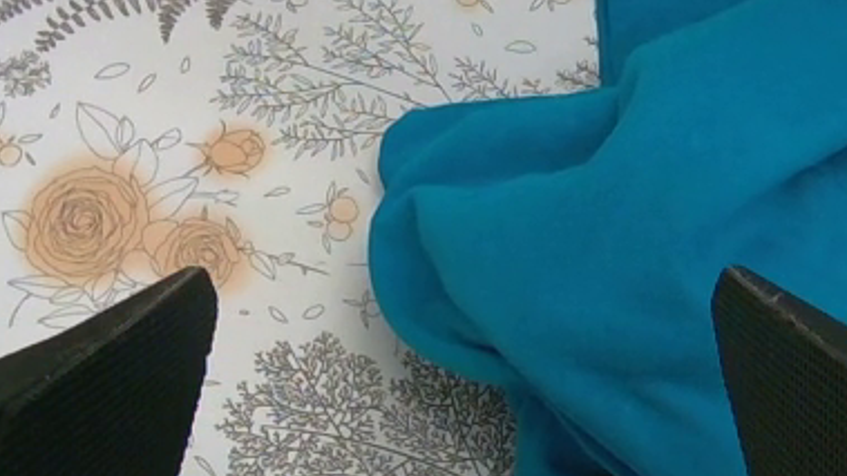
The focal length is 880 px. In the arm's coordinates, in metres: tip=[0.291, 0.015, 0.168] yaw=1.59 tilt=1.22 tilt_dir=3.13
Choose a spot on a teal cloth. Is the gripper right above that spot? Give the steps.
Teal cloth: pixel (555, 233)
Where the gripper would land: (435, 364)
Gap right in the image ≈ 0.028 m
Gap up in the image ≈ 0.027 m
Image right, in the arm's axes = (cos(yaw), sin(yaw)) = (cos(1.59), sin(1.59)) = (-0.019, 1.000)
Image up, in the arm's axes = (-sin(yaw), cos(yaw)) = (-1.000, -0.019)
Move = gap right × image right + gap up × image up = 0.028 × (-0.019, 1.000) + 0.027 × (-1.000, -0.019) = (-0.028, 0.027) m
Target = tip + move = (0.291, 0.015) + (-0.028, 0.027) = (0.263, 0.042) m
Distance to move = √((-0.028)² + 0.027²) = 0.039 m
Lined up (within 0.02 m)? 0.039 ≥ 0.02, so no
